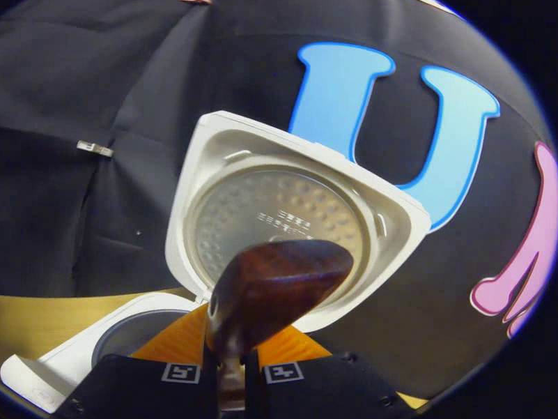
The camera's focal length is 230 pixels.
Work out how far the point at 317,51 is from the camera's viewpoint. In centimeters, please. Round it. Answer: 23 cm.
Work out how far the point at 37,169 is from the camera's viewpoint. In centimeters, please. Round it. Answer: 28 cm.
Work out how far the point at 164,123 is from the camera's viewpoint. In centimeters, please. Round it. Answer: 43 cm.
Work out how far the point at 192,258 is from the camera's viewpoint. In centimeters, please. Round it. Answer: 22 cm.
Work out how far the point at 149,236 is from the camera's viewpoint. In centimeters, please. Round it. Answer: 48 cm.
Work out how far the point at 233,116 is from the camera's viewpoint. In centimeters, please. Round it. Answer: 16 cm.
